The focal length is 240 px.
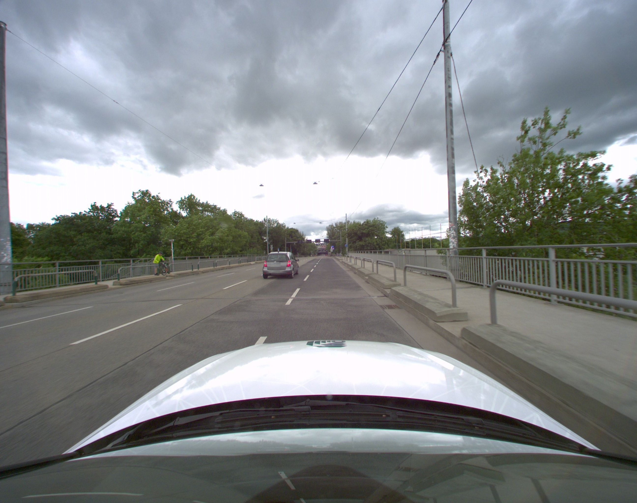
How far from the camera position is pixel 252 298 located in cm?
795

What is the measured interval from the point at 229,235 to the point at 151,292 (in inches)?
1202

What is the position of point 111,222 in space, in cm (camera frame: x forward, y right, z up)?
(4197, -3722, 481)

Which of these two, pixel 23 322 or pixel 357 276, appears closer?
pixel 23 322

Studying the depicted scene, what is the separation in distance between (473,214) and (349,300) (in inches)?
299

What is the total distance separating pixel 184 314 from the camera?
19.7ft

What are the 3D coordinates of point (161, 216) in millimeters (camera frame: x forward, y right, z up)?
(42031, -28452, 5773)

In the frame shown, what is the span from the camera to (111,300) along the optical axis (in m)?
8.54

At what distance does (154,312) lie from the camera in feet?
20.4

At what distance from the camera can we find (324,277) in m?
14.4

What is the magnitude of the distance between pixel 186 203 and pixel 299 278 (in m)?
45.3

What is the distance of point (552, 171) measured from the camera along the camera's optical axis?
28.0 feet

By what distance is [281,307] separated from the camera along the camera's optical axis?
6.73 m

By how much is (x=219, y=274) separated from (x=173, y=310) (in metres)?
13.2

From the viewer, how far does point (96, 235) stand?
36760mm

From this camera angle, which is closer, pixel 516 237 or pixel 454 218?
pixel 516 237

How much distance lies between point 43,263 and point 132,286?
3833 mm

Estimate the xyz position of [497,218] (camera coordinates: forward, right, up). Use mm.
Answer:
(11115, 8121, 1437)

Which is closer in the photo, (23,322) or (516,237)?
(23,322)

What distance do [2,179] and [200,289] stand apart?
33.1ft

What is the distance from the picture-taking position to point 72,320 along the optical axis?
5.82m

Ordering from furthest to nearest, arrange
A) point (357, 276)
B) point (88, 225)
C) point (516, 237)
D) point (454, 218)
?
point (88, 225)
point (357, 276)
point (454, 218)
point (516, 237)

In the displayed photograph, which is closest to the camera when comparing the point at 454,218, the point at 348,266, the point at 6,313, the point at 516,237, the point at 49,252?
the point at 6,313
